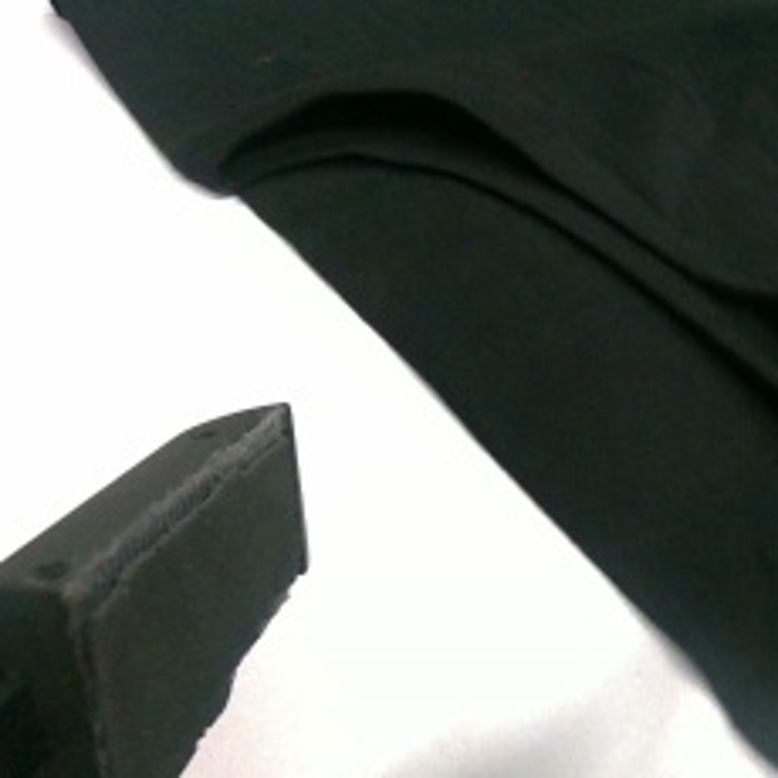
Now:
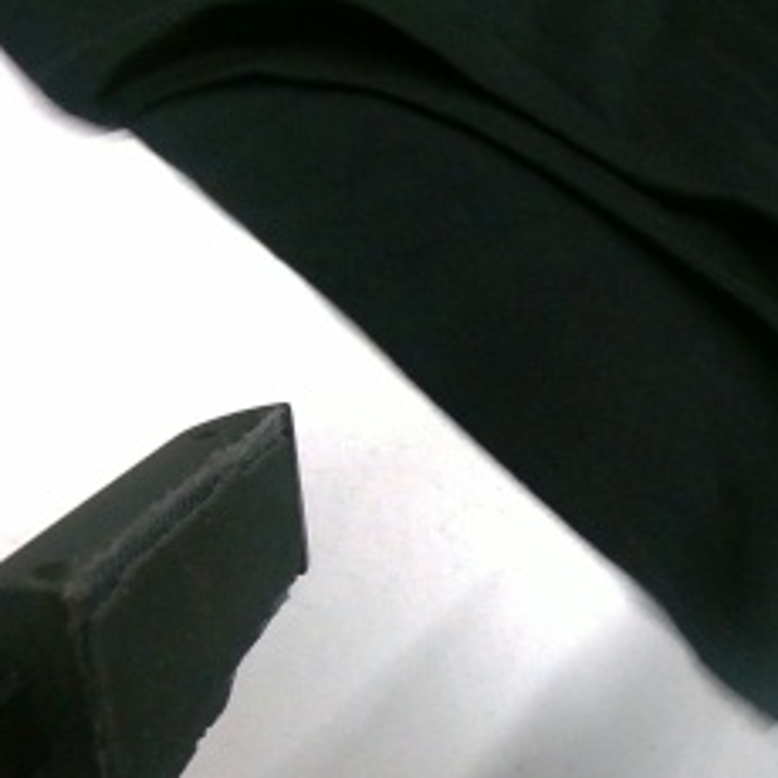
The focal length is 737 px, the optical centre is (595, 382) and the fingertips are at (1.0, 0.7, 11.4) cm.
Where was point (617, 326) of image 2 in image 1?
[666, 404]
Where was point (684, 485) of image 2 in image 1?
[722, 556]
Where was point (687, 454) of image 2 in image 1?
[725, 527]
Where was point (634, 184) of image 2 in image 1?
[686, 275]
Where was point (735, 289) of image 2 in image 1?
[776, 378]
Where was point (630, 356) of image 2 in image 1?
[677, 433]
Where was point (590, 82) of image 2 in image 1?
[650, 180]
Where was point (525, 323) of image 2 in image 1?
[582, 395]
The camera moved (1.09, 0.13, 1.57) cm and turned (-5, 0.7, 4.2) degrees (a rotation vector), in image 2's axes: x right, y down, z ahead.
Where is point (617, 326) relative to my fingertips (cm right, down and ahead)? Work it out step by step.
In image 1: (666, 404)
Lens distortion: small
Corrected for the turn = (666, 404) rotated by (5, -0.7, -4.2) degrees = (656, 335)
Parallax in x = 656 - 617 = 39 px
Pixels from centre = 656 - 595 = 61 px
Depth = (focal length * move right - pixels from centre * move ahead) / parallax = (737 * 1.09 - 61 * 1.57) / 39 = (803.33 - 95.77) / 39 = 707.56 / 39 = 18.1 cm
Right of the camera = (x - centre x) * depth / focal length = (617 - 595) * 18.1 / 737 = 0.5 cm
Down from the camera = (y - centre y) * depth / focal length = (326 - 382) * 18.1 / 737 = -1.4 cm
From the fingertips = (right, down, depth) - fingertips = (0.5, -1.4, 18.1) - (1.0, 0.7, 11.4) = (-0.5, -2.1, 6.7) cm
Between the fingers? no
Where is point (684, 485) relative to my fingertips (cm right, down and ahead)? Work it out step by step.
In image 1: (722, 556)
Lens distortion: small
Corrected for the turn = (722, 556) rotated by (5, -0.7, -4.2) degrees = (721, 480)
Parallax in x = 721 - 684 = 37 px
Pixels from centre = 721 - 595 = 126 px
Depth = (focal length * move right - pixels from centre * move ahead) / parallax = (737 * 1.09 - 126 * 1.57) / 37 = (803.33 - 197.82) / 37 = 605.51 / 37 = 16.4 cm
Right of the camera = (x - centre x) * depth / focal length = (684 - 595) * 16.4 / 737 = 2.0 cm
Down from the camera = (y - centre y) * depth / focal length = (485 - 382) * 16.4 / 737 = 2.3 cm
From the fingertips = (right, down, depth) - fingertips = (2.0, 2.3, 16.4) - (1.0, 0.7, 11.4) = (1.0, 1.6, 5.0) cm
Between the fingers? no
